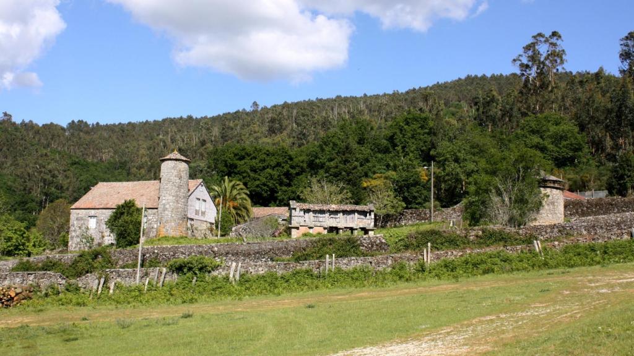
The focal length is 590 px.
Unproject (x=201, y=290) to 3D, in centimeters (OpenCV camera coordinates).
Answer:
(-649, 636, 3328)

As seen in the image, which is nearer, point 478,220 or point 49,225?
point 478,220

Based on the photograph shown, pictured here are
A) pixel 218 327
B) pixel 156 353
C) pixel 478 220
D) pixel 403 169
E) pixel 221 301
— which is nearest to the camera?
pixel 156 353

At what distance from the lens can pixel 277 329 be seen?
20953mm

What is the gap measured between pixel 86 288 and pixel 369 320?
21518 mm

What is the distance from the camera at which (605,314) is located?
17.0m

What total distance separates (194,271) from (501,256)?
18144mm

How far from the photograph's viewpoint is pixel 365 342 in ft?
58.1

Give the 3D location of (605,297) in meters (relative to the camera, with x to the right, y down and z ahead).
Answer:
(10.14, 4.22, 20.83)

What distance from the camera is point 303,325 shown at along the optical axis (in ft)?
70.1

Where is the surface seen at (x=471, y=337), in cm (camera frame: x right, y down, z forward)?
(434, 450, 1664)

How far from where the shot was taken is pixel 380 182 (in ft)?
235

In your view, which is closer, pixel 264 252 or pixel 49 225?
pixel 264 252

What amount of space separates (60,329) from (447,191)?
184 ft

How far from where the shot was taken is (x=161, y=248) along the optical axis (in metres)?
41.9

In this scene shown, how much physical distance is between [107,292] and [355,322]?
19.0 m

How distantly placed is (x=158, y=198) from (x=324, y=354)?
40386 mm

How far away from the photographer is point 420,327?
19156 millimetres

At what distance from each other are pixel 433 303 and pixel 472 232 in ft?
58.7

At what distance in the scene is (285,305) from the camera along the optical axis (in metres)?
27.2

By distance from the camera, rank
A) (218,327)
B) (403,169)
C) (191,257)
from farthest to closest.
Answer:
(403,169) > (191,257) > (218,327)

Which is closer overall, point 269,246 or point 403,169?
point 269,246

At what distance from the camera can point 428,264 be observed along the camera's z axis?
34719 millimetres
